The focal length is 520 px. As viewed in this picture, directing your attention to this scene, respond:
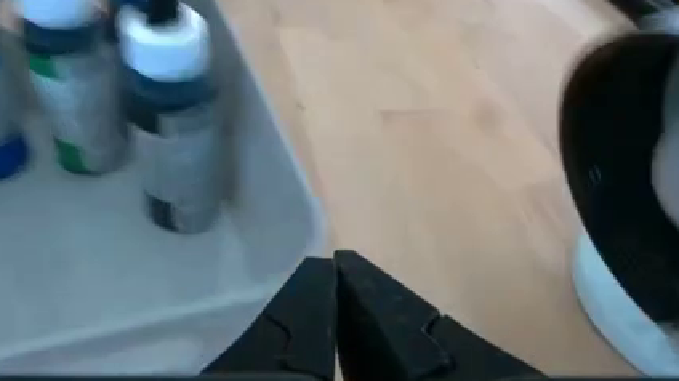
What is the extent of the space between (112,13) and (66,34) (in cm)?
2.5

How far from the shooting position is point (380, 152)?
29.1cm

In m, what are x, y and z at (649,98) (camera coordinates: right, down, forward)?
(0.104, -0.031, 0.185)

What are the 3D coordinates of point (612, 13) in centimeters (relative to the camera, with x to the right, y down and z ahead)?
(22.9, -15.1, 46.0)

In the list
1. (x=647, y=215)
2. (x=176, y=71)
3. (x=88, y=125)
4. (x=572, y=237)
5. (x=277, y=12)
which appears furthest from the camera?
(x=277, y=12)

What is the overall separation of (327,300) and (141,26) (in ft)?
0.432

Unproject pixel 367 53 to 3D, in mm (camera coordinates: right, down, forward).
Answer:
(18, -95, 361)

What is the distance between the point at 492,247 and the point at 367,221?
0.198 ft

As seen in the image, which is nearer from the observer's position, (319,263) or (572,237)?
(319,263)

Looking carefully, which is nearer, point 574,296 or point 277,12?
point 574,296

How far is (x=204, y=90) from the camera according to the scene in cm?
18.5

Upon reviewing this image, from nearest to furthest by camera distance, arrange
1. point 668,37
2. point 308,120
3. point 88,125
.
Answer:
point 668,37 < point 88,125 < point 308,120

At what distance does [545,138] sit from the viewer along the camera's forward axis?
32.3 cm

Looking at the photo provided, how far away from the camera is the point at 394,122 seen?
31.1cm

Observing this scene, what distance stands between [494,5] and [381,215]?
0.879 ft

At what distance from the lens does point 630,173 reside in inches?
7.88

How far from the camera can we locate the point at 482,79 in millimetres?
359

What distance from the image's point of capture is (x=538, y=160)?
12.12 inches

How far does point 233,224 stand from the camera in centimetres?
23.5

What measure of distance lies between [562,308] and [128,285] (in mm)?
188

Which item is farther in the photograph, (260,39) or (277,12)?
(277,12)

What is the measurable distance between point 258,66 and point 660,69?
0.224 meters

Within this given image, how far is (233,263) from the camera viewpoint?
22.3 centimetres
